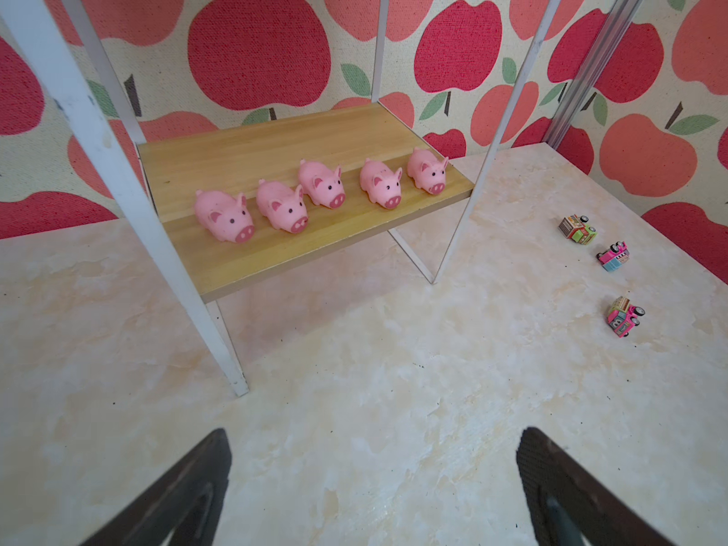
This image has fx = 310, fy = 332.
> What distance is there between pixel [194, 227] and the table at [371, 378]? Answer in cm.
23.5 cm or so.
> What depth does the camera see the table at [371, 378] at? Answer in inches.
Somewhere near 14.2 in.
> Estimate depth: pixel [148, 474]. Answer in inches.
11.4 in or so.
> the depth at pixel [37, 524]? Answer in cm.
Depth: 26.4 cm.
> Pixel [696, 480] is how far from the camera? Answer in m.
Somewhere near 0.326 m.
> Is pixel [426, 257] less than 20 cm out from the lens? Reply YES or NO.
NO
